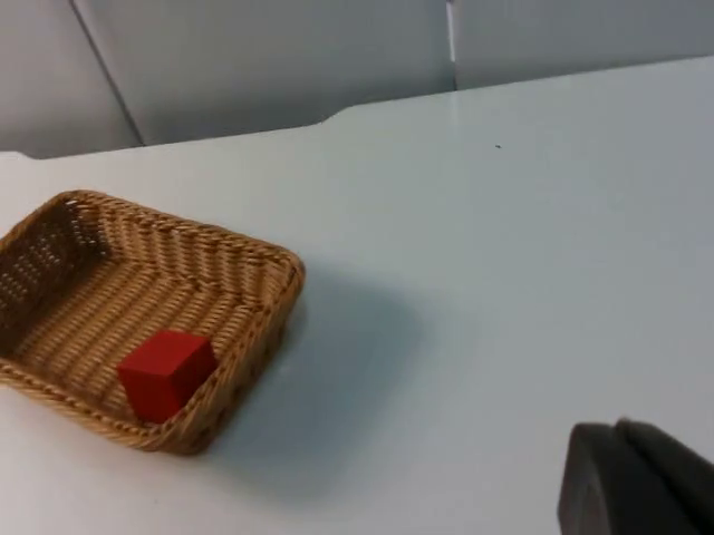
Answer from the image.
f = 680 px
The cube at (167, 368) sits 47.3 centimeters from the camera.
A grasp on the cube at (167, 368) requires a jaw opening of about 7.4 centimeters.
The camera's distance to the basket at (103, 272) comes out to 66.0 centimeters.
